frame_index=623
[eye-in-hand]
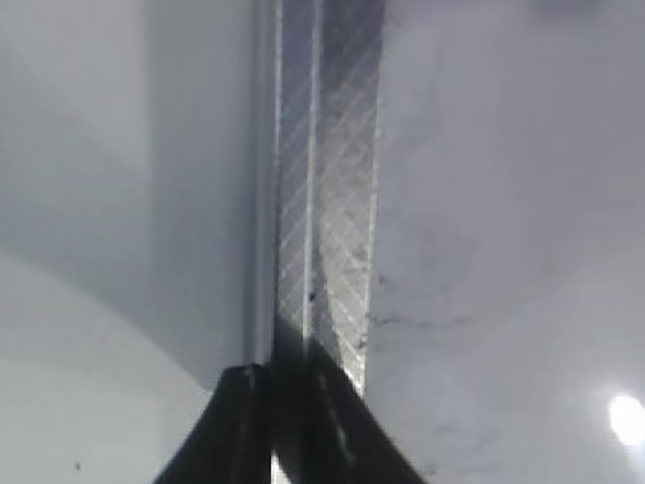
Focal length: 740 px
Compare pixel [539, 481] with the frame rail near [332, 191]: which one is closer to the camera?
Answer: frame rail near [332, 191]
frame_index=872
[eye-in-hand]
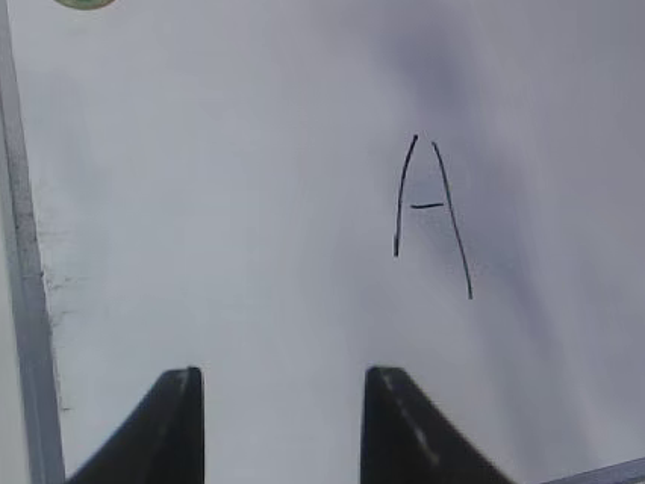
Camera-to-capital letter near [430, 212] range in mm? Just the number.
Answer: 516
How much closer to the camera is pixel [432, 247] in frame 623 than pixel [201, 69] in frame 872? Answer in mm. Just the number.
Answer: 375
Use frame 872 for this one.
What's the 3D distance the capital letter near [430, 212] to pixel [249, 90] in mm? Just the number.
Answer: 151
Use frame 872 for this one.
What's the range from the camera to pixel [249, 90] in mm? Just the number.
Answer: 510
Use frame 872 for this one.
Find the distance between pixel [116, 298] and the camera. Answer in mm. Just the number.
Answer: 430
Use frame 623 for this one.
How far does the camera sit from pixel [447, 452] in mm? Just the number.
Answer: 143
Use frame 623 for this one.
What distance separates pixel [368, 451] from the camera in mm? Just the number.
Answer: 91
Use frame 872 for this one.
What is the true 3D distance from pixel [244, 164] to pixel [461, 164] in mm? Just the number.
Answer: 158
